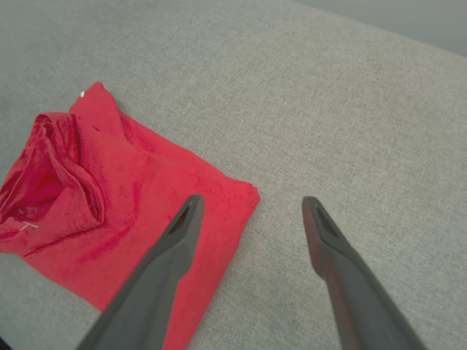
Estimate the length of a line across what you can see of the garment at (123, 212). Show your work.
Physical size ≈ 15.5 cm
Opposite edges: (74, 292), (168, 141)
Size in the image = √((168 − 74)² + (292 − 141)²) = 178 px
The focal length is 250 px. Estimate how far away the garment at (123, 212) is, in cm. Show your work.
Distance = focal length × physical size / size in the image = 250 × 15.5 / 178 = 21.8 cm
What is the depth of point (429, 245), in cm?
19.4
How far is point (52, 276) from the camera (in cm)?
21.0
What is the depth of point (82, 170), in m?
0.21
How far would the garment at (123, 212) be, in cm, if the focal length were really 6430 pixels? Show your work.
Distance = focal length × physical size / size in the image = 6430 × 15.5 / 178 = 559.9 cm
